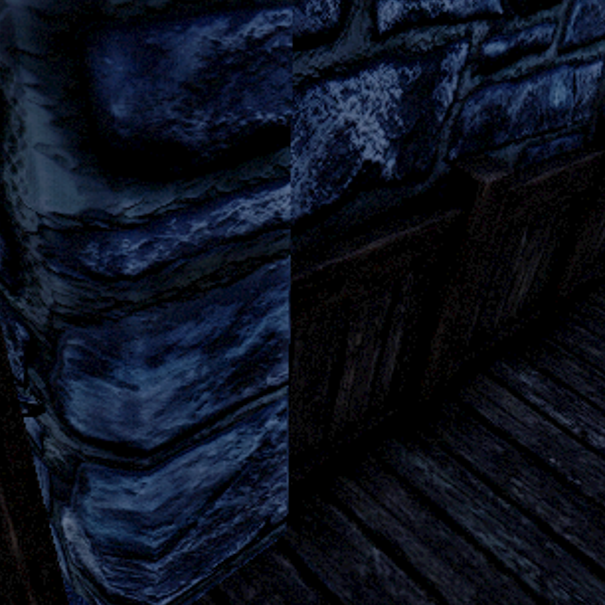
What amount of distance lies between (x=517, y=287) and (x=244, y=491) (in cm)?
161

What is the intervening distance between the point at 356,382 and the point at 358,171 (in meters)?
0.77

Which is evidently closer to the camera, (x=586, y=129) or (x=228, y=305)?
(x=228, y=305)

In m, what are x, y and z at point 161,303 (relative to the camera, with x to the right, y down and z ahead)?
(-0.21, 0.00, 1.05)

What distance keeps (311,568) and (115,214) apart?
1481 millimetres

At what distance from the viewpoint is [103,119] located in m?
0.84

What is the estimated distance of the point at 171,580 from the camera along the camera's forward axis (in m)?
1.54

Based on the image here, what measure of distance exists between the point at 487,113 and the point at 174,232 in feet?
4.04

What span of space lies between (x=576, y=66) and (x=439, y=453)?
150cm

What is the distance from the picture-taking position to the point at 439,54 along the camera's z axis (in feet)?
5.13

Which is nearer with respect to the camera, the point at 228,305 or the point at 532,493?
the point at 228,305

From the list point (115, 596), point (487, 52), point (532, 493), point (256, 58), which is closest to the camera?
point (256, 58)

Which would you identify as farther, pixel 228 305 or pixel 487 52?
pixel 487 52

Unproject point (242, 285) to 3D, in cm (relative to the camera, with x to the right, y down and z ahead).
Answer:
(-10, -3, 115)

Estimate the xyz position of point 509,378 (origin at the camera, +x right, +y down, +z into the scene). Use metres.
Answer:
(0.95, 0.35, 2.79)

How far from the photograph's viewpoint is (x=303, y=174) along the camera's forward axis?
1.47m

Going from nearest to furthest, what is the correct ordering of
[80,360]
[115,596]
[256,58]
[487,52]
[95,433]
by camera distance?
[256,58] → [80,360] → [95,433] → [115,596] → [487,52]

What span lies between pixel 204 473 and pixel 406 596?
950 millimetres

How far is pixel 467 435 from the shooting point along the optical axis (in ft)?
8.19

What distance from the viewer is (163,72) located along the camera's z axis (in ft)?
2.75

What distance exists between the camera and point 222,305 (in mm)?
1146

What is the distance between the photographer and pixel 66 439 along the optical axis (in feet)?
4.15

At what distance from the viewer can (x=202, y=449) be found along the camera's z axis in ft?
4.40
